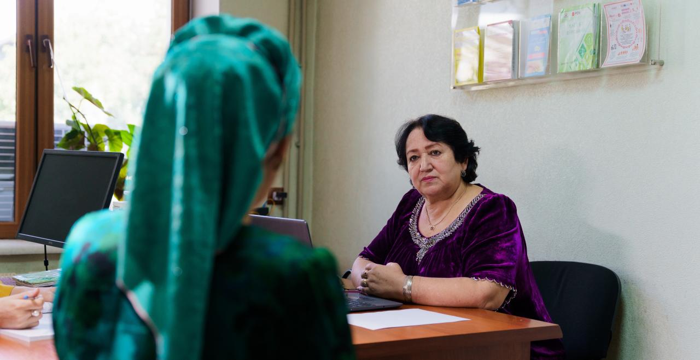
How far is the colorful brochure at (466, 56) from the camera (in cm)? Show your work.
Edge pixels: (468, 27), (468, 85)
Physical span: about 24.7 cm
Span in pixels = 85 - 27 = 58 px
Focal length: about 660 px
Distance = focal length * physical span / span in pixels = 660 * 24.7 / 58 = 281.1 cm
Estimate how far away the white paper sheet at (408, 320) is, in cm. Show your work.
Edge pixels: (348, 315), (469, 319)
Physical span: about 31.7 cm
Span in pixels = sqrt((469 - 348)^2 + (319 - 315)^2) = 121 px
Distance = focal length * physical span / span in pixels = 660 * 31.7 / 121 = 172.9 cm
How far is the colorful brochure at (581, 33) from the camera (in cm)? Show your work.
Edge pixels: (578, 5), (578, 71)
Physical span: about 23.4 cm
Span in pixels = 71 - 5 = 66 px
Distance = focal length * physical span / span in pixels = 660 * 23.4 / 66 = 234.0 cm
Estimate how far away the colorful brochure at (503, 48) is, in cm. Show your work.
Edge pixels: (500, 21), (500, 81)
Physical span: about 24.0 cm
Span in pixels = 81 - 21 = 60 px
Distance = focal length * physical span / span in pixels = 660 * 24.0 / 60 = 264.0 cm
